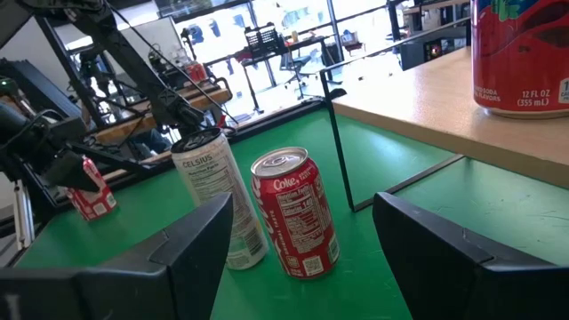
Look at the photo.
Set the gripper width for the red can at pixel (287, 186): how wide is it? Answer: 6.3 cm
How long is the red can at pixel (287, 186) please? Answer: 13.3 cm
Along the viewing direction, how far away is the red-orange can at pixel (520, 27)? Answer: 15.0 cm
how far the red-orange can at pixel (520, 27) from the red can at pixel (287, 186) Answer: 18.4 cm
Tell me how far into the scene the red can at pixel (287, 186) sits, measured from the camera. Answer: 25.3 cm
